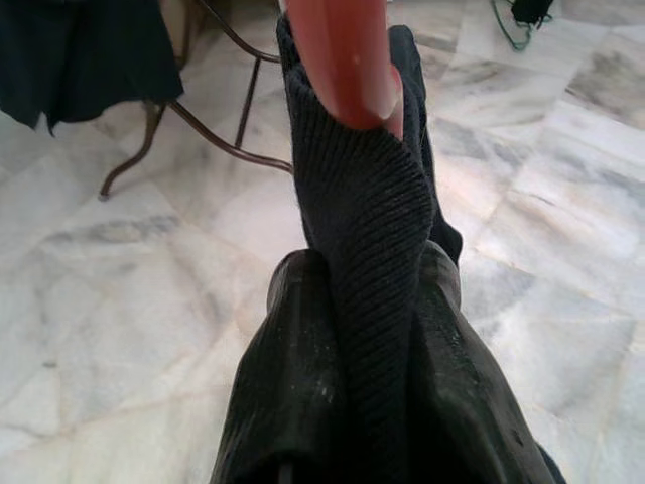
Q: What distance separates the spot at pixel (539, 111) from the camera in metres? Number only.
A: 1.049
Q: Please tell me whether the spot at pixel (56, 426) or the spot at pixel (372, 312) is farther from the camera.
A: spot at pixel (56, 426)
Q: How long would a straight line from the spot at pixel (372, 312) to the spot at pixel (56, 426) be in metres? Number only.
A: 0.967
Q: Need depth of the spot at pixel (76, 253) from the camera. In metres, please. Number only.
A: 1.003
Q: Tell me if the spot at pixel (220, 178) is beyond 0.5 metres from the camera.
A: Yep
Q: Camera-to-spot at pixel (158, 350) range in metres? Number only.
A: 0.823
Q: what depth is the spot at pixel (504, 91) at
In metres, please. Number only.
A: 1.117
